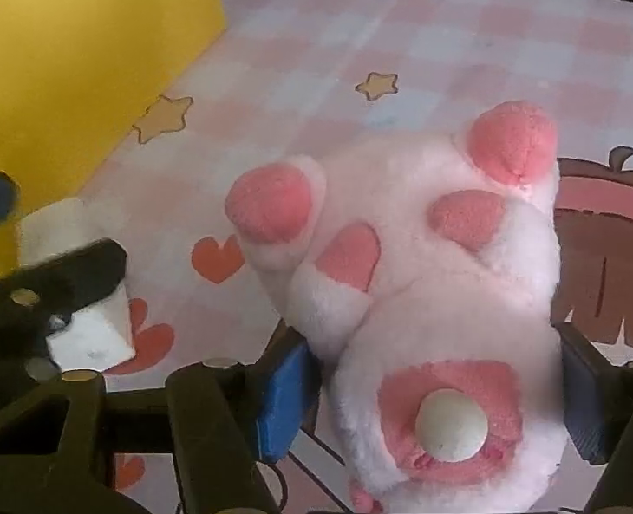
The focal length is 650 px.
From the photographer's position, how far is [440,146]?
139mm

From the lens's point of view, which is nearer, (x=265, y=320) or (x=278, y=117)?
(x=265, y=320)

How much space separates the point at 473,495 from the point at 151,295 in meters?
0.17

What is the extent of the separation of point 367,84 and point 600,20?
12.6cm

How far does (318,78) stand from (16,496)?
27.0cm

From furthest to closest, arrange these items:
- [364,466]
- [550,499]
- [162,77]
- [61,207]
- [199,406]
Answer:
[162,77] > [61,207] > [550,499] > [364,466] > [199,406]

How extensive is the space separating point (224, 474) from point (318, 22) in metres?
0.31

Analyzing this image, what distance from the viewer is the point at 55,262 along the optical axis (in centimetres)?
17.2

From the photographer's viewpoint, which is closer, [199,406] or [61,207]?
[199,406]

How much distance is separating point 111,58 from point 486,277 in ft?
0.76

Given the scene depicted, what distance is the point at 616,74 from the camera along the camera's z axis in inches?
10.42

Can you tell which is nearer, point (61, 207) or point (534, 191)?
point (534, 191)

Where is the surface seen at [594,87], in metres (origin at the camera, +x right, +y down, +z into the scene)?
(0.123, -0.075, 0.263)

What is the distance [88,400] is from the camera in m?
0.08

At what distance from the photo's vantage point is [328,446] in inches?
7.80

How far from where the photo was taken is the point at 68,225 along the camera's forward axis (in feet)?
0.73

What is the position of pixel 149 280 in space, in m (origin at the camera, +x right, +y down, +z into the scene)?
(-0.067, 0.010, 0.253)

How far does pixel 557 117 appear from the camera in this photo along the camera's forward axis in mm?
256

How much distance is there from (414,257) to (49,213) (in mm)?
155

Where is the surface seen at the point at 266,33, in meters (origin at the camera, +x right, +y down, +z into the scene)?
(-0.030, -0.121, 0.340)

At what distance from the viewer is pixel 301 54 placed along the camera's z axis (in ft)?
1.05

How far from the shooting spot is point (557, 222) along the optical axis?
226 millimetres

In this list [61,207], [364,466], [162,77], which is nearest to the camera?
[364,466]
